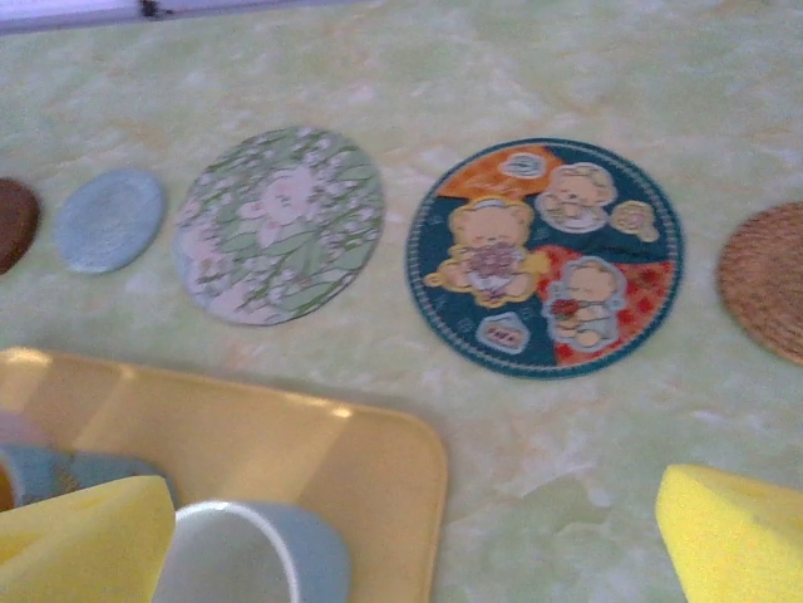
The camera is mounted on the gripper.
Input: Distance of the yellow plastic tray at (360, 465) from the gripper fingertips?
Output: 22.3 centimetres.
Input: Distance of the brown coaster at (759, 273) from the gripper fingertips?
Output: 30.0 centimetres.
